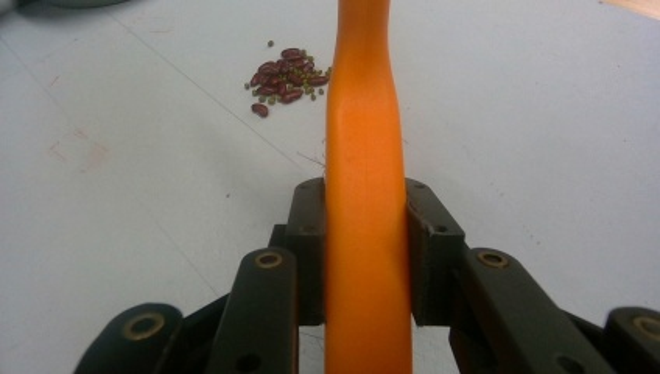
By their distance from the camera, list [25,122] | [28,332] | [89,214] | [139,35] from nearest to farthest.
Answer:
[28,332] → [89,214] → [25,122] → [139,35]

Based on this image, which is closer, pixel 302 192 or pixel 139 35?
pixel 302 192

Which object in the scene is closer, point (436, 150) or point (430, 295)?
point (430, 295)

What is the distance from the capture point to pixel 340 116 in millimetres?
95

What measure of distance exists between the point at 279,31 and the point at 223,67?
0.063 meters

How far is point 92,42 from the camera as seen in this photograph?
0.321m

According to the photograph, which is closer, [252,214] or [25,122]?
[252,214]

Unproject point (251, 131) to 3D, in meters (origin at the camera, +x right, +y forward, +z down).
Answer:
(-0.058, 0.253, -0.041)

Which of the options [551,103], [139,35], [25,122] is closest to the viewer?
[551,103]

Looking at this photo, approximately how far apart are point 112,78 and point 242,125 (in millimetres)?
137

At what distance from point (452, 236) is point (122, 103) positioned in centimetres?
29.5

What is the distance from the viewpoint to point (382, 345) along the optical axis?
0.078 meters

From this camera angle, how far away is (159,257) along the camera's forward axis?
20.9 centimetres

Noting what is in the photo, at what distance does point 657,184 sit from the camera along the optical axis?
211mm

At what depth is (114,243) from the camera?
215mm

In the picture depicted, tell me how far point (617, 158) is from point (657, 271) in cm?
7.6

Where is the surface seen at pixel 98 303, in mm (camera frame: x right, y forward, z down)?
(-136, 197, 68)

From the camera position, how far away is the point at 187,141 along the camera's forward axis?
0.253 metres

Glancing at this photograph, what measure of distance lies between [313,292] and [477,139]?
0.200 meters

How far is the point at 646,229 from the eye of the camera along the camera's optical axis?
0.198 meters

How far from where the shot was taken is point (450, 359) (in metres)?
0.170

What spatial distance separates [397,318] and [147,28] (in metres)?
0.363

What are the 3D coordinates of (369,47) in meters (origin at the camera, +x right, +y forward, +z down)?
(0.012, 0.097, -0.040)
